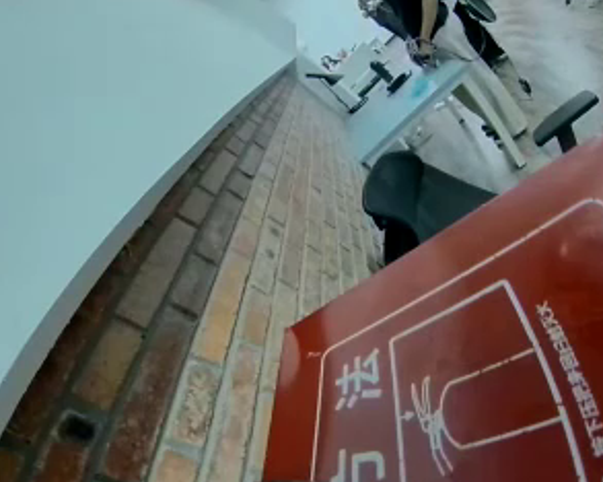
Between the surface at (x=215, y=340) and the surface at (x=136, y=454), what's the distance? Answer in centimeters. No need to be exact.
19 cm
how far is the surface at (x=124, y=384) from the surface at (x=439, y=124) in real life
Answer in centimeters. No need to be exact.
295 cm
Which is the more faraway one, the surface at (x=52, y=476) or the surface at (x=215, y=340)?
the surface at (x=215, y=340)
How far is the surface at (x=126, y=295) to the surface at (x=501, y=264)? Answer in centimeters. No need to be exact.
40 cm
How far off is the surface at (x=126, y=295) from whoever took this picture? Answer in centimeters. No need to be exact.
37 cm
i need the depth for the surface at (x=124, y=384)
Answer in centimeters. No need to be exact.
29 cm
